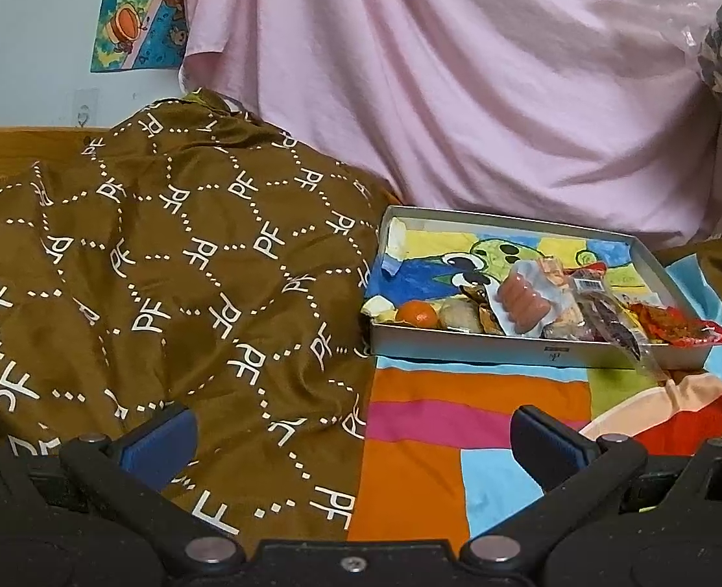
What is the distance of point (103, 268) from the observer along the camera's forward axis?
1.114ft

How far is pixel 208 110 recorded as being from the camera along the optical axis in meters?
0.526

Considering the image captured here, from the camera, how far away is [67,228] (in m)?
0.338

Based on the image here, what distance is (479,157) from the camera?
647mm

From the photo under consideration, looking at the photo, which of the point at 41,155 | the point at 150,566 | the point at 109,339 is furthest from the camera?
the point at 41,155

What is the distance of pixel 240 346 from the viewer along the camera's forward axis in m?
0.353

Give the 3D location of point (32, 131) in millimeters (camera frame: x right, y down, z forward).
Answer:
(-372, -184, 436)

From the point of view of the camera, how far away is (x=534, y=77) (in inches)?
25.35

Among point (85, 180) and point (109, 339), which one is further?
point (85, 180)

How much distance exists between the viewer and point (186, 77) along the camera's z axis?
67.8 cm

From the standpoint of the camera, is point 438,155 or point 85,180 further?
point 438,155

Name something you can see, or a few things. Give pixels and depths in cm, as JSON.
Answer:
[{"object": "colourful patchwork blanket", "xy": [479, 430], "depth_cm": 36.0}, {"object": "red packet", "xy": [673, 329], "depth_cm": 41.5}, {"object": "shallow metal tray", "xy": [479, 349], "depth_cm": 41.7}, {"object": "orange fruit", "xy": [417, 314], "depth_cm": 43.1}]

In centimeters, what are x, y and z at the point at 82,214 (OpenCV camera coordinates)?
(-23.4, -6.6, 35.6)

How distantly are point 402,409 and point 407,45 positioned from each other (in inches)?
20.93

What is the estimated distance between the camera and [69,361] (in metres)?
0.239

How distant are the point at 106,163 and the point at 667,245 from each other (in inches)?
29.45

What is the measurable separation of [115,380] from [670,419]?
0.454 m

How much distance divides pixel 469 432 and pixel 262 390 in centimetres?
16.0
